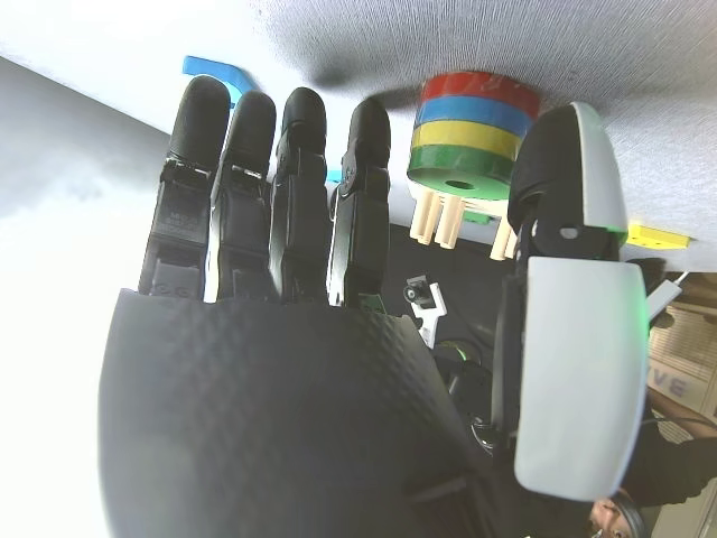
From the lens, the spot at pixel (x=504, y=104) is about 0.123 metres away.
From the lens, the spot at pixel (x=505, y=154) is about 0.124 metres away.
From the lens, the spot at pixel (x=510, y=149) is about 0.125 metres away.
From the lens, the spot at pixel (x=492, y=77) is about 0.123 metres away.
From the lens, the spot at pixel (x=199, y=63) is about 0.179 metres away.
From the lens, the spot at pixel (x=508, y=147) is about 0.125 metres away.
